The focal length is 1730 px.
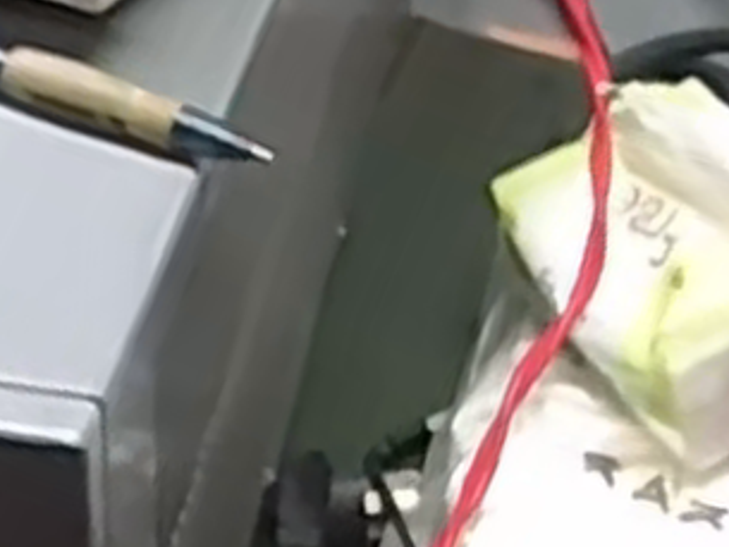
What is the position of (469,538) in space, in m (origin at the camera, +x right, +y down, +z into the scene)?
(0.033, 0.082, 0.534)

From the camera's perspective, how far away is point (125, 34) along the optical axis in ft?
1.320

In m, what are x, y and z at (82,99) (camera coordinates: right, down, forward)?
(-0.058, -0.036, 0.364)

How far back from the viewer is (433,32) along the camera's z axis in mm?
848

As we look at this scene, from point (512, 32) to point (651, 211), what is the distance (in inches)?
13.17

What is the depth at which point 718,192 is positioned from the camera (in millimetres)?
577

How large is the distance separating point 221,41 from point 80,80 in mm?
53

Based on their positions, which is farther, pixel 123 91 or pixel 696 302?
pixel 696 302

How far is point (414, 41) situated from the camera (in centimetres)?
83.3

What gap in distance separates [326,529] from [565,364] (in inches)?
4.15

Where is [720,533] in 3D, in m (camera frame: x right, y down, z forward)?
(0.112, 0.082, 0.535)

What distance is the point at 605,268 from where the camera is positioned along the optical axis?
0.566m

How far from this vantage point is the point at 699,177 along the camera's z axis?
581 mm

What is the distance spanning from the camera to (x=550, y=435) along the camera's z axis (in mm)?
548

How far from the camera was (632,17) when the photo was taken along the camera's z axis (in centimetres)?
88.9

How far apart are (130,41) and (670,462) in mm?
243

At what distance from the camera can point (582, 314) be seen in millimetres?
559

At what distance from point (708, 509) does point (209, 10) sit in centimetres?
23.4

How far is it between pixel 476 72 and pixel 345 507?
1.204 ft
